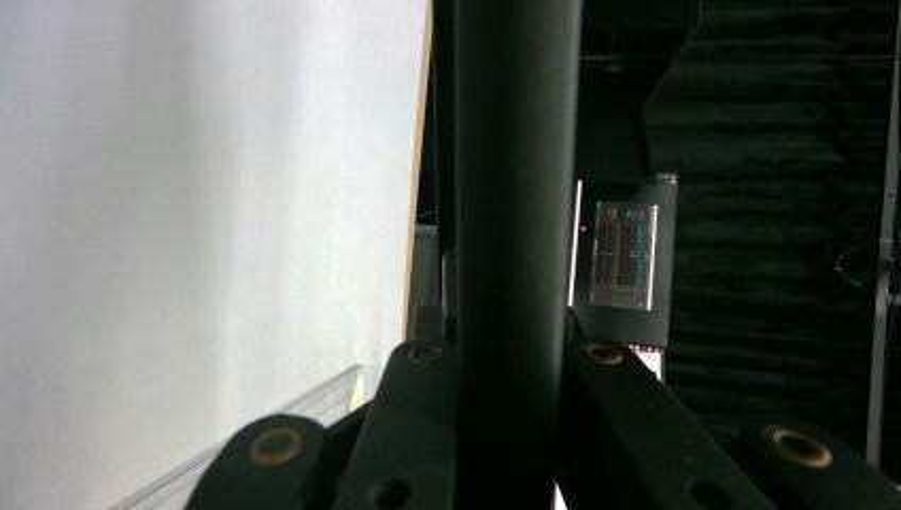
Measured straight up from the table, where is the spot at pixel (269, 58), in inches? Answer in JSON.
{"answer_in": 0.0}
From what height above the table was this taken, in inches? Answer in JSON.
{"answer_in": 4.9}
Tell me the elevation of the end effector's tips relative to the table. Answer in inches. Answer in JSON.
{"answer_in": 4.4}
